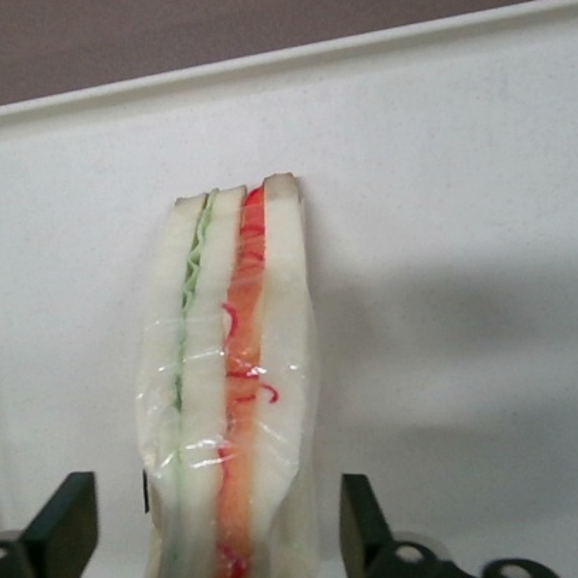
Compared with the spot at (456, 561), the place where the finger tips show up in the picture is higher.
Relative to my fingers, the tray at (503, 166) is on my right.
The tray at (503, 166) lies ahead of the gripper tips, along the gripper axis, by 4.1 cm.
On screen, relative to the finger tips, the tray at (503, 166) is higher.
